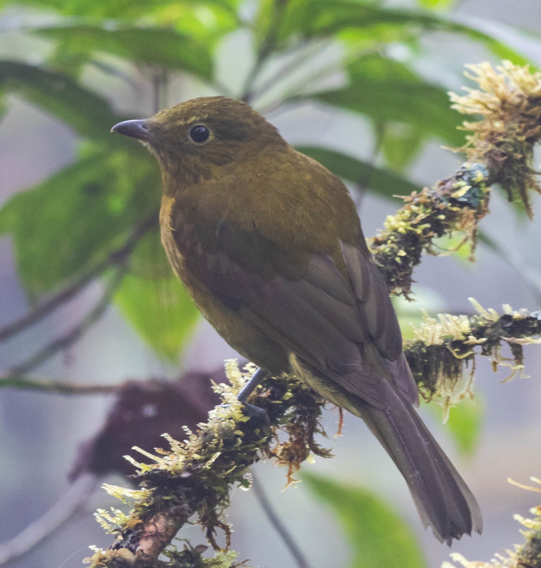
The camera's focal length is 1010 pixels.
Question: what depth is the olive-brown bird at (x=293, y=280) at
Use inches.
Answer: ~13.3 in

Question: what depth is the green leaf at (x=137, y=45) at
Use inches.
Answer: ~17.0 in

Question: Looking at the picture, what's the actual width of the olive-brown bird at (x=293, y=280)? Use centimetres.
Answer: ~5.9 cm

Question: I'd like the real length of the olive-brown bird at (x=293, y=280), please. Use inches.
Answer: ~6.9 in

